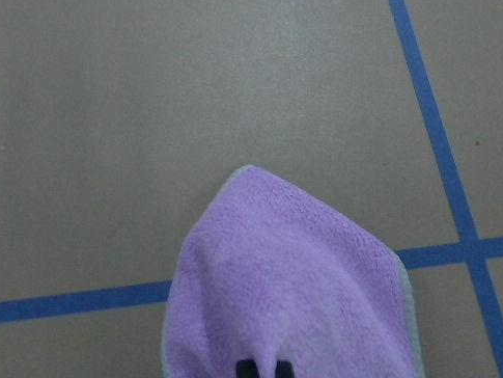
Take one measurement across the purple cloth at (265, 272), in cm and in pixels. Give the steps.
Physical span ~ 11.1 cm
Edges: (176, 272), (403, 272)
Span in pixels = 403 - 176 = 227 px
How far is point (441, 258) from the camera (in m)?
0.248
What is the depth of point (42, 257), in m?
0.253
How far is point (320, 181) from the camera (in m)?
0.264
